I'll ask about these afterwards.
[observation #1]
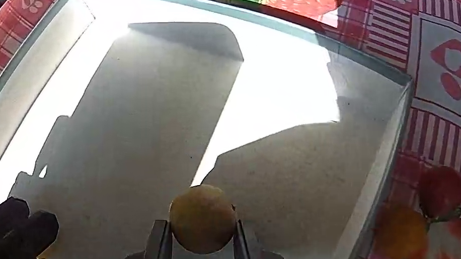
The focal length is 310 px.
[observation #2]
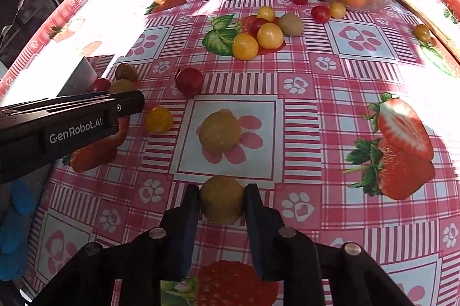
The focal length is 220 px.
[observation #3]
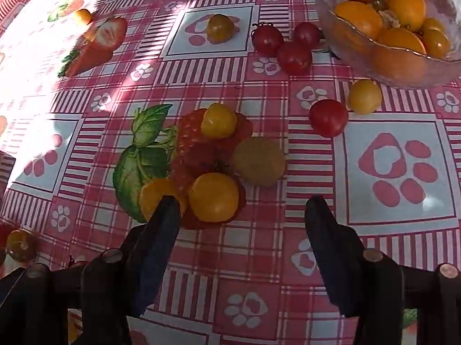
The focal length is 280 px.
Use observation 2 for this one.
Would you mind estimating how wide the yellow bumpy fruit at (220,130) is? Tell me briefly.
The real-world width of the yellow bumpy fruit at (220,130) is close to 2.8 centimeters.

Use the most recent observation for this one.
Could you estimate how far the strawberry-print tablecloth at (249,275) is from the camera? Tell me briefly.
The strawberry-print tablecloth at (249,275) appears at a camera distance of 11.9 centimeters.

